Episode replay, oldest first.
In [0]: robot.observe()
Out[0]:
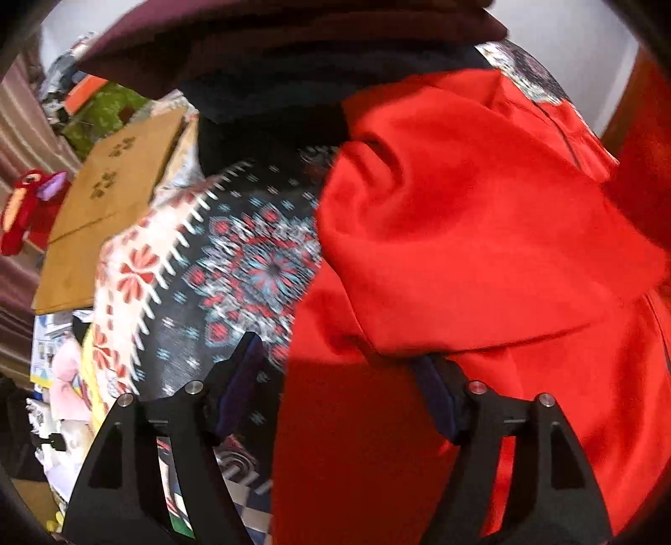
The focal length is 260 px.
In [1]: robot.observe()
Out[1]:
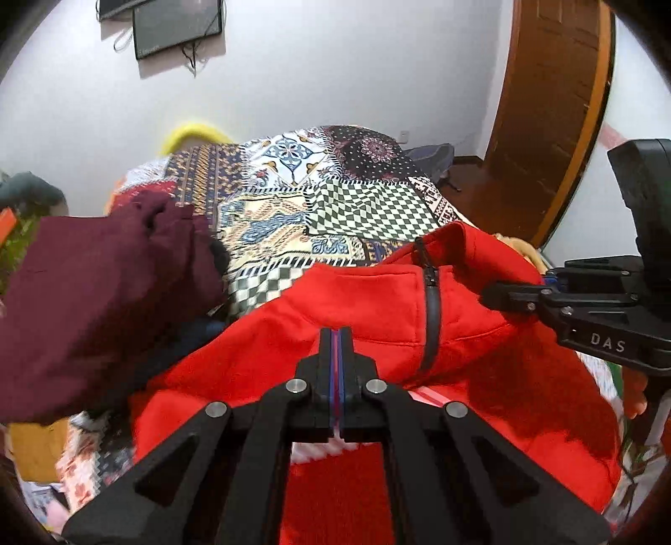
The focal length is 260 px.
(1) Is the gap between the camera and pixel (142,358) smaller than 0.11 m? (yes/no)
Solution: No
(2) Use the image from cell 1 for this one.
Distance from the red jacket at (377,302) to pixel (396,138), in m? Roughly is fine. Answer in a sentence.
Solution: The distance from pixel (396,138) to the red jacket at (377,302) is 1.55 m.
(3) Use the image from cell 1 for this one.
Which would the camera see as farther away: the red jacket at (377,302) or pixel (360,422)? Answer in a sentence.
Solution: From the camera's viewpoint, the farther of the red jacket at (377,302) and pixel (360,422) is the red jacket at (377,302).
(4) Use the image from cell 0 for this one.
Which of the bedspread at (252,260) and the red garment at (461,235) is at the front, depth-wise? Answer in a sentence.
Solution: Checking the bedspread at (252,260) against the red garment at (461,235), the one with less depth is the red garment.
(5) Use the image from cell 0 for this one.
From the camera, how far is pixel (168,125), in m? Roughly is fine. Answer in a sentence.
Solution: Looking through the camera, pixel (168,125) is about 0.40 m away.
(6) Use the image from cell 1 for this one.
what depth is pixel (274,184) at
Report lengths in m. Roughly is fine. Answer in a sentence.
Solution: Pixel (274,184) has a depth from the camera of 0.45 m.
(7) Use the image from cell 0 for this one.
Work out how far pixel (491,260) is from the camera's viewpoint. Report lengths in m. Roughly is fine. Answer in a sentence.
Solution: Pixel (491,260) is at a depth of 0.11 m.
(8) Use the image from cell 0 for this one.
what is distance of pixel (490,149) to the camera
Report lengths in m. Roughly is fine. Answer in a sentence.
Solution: The depth of pixel (490,149) is 0.13 m.
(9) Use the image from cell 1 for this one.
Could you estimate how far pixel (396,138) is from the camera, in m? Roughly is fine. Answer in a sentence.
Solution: The camera is separated from pixel (396,138) by 1.41 m.
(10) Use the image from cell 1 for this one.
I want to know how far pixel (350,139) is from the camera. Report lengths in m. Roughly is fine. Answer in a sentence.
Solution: The z-distance from the camera to pixel (350,139) is 0.56 m.
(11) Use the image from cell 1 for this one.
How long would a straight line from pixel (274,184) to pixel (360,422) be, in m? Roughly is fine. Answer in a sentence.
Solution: The distance from pixel (274,184) to pixel (360,422) is 0.46 m.
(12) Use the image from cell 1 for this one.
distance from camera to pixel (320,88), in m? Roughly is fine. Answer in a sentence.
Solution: Pixel (320,88) appears at a camera distance of 1.02 m.
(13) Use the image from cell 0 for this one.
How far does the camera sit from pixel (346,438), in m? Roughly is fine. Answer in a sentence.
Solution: The photo places pixel (346,438) at a depth of 0.10 m.
